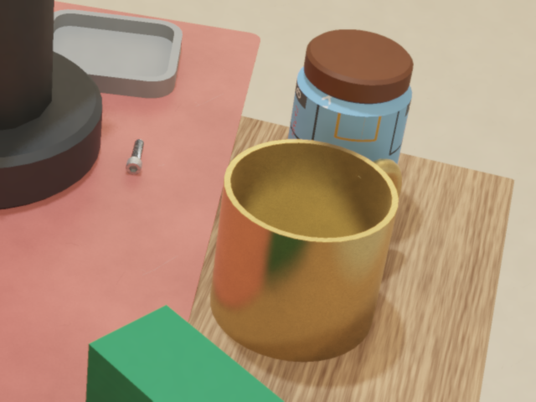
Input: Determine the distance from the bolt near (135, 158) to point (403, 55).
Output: About 16.9 cm.
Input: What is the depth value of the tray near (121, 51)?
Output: About 87.5 cm.
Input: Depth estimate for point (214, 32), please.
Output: About 91.8 cm.
